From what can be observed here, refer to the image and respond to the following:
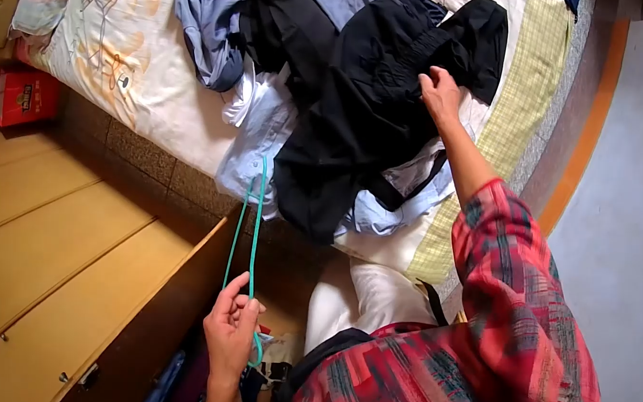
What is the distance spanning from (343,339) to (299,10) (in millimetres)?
632

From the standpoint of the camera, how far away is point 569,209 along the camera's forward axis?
3.098 feet

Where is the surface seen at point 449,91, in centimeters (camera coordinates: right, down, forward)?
(21.8, -18.2, 43.7)

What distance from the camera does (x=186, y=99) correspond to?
64.7 cm

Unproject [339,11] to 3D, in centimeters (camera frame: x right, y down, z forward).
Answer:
(3.4, -36.9, 48.6)

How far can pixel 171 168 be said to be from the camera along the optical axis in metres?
1.246

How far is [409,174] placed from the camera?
1.925 ft

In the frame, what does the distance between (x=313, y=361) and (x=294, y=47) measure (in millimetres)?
585

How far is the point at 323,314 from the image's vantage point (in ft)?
2.541

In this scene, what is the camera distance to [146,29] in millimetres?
602

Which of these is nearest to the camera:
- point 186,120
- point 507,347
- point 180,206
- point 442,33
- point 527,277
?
point 507,347

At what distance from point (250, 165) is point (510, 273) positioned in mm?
583

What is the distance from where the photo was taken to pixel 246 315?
1.104 ft

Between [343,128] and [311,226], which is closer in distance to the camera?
[343,128]

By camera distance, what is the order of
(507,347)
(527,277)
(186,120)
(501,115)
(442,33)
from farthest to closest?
(186,120), (501,115), (442,33), (527,277), (507,347)

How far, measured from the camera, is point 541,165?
108.2 centimetres

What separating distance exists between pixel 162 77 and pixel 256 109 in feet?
0.996

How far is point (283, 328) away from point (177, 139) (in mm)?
1051

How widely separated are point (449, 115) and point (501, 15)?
385 millimetres

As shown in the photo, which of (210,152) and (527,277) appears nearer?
(527,277)

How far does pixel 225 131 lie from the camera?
0.662 metres

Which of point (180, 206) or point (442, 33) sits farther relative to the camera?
point (180, 206)

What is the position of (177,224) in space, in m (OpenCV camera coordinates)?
(-0.677, 0.123, 1.262)
